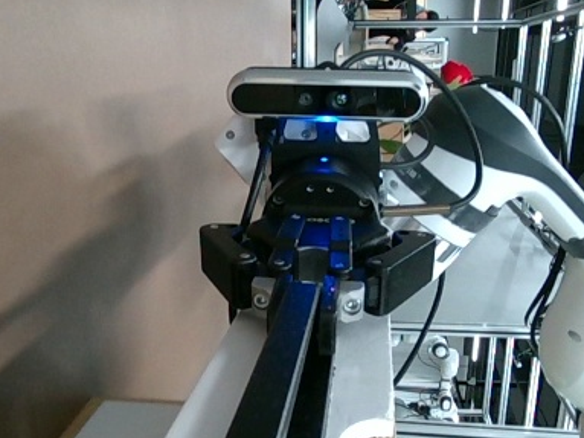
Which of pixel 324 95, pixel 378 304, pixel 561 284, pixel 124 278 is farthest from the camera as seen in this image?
pixel 561 284

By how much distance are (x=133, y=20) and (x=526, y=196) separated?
34.7 centimetres

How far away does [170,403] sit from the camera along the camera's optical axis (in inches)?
15.66

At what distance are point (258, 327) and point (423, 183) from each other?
0.262 m

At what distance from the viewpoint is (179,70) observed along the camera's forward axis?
1.915 feet

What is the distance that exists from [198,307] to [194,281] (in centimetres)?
3.9

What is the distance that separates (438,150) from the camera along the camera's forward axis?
464 mm

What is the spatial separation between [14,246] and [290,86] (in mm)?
171

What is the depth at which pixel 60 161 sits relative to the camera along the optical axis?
363mm

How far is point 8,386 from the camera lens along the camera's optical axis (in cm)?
30.9

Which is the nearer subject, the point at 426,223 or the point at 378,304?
the point at 378,304

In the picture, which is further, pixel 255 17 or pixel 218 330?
pixel 255 17

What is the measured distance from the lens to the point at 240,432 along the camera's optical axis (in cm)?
13.6

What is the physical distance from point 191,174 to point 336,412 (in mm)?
466

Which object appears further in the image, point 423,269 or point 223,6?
point 223,6

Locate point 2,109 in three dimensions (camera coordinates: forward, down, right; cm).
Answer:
(30.5, -5.6, -14.9)

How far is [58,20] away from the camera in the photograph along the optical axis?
36.0 centimetres

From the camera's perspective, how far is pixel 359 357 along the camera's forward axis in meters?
0.233

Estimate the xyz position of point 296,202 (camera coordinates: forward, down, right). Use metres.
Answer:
(0.302, -0.008, 0.002)

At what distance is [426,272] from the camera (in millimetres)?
294

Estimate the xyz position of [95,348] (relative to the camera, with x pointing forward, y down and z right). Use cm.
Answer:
(41.2, 9.2, -14.0)

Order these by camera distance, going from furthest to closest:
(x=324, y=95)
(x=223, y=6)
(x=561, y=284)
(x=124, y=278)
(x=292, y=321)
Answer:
(x=223, y=6) > (x=561, y=284) > (x=124, y=278) > (x=324, y=95) > (x=292, y=321)

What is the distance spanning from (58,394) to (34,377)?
0.109ft
